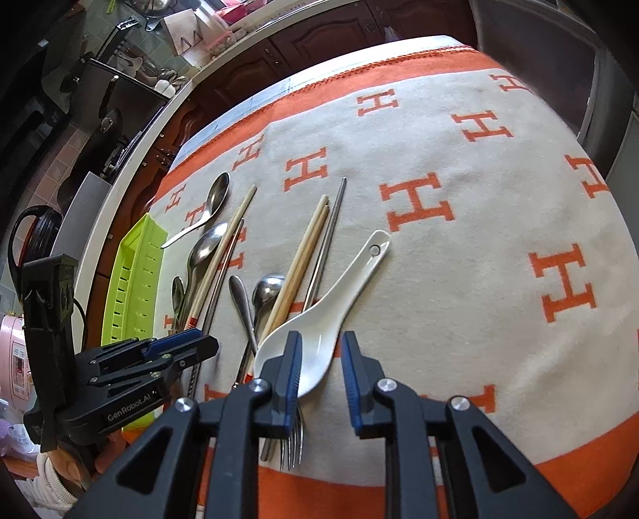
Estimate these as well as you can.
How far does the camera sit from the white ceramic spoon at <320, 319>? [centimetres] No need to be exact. about 15 centimetres
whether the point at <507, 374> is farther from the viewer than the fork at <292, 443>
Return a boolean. false
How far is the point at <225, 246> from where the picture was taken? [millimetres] about 230 millimetres
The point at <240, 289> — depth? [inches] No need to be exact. about 8 inches
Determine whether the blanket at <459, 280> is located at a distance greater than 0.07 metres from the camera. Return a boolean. true
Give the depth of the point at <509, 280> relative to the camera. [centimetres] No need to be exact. about 11 centimetres
